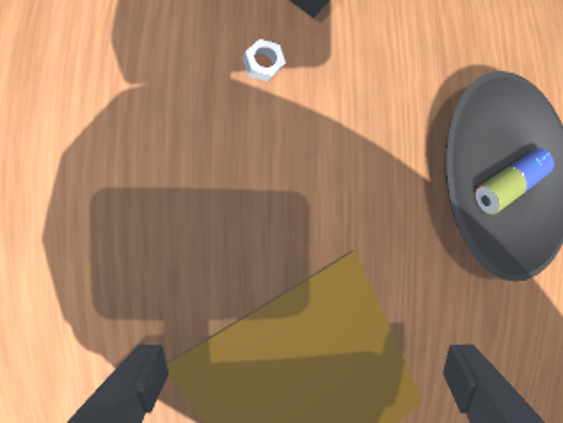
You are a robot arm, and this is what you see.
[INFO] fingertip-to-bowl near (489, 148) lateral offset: 8.6 centimetres to the right
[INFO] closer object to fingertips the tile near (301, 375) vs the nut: the tile
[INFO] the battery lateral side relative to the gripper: right
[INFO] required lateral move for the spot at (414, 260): right
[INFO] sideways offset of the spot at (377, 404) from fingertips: 3.1 centimetres to the right
